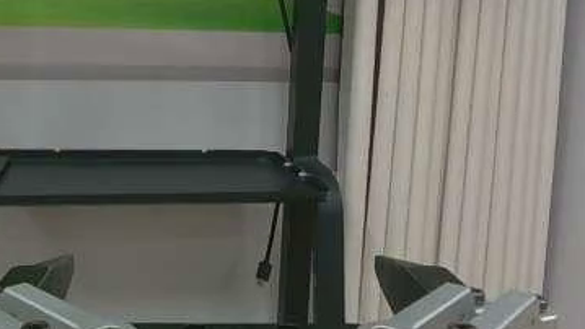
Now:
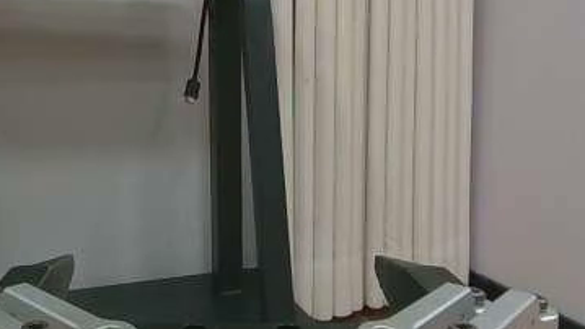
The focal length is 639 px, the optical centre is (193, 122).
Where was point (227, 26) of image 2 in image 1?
[302, 209]
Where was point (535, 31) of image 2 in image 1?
out of view
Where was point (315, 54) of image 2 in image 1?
[387, 232]
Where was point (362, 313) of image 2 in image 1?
out of view
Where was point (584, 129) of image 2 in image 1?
out of view
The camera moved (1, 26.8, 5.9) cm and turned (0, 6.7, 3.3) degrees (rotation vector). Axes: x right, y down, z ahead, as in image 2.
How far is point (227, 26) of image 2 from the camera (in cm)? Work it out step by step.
In image 1: (302, 209)
Lens distortion: small
Corrected for the turn = (302, 209) rotated by (0, -6.7, -3.3) degrees = (231, 204)
Parallax in y = 204 − 26 = 178 px
Pixels from centre = 204 − 122 = 82 px
Depth = (focal length × move down − pixels from centre × move ahead) / parallax = (639 × 26.8 − 82 × 5.9) / 178 = (17125.2 − 483.8) / 178 = 16641.4 / 178 = 93.5 cm
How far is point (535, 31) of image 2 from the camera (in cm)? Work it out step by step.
In image 1: out of view, so can't triangulate
Depth by eye ≈ 98.4 cm
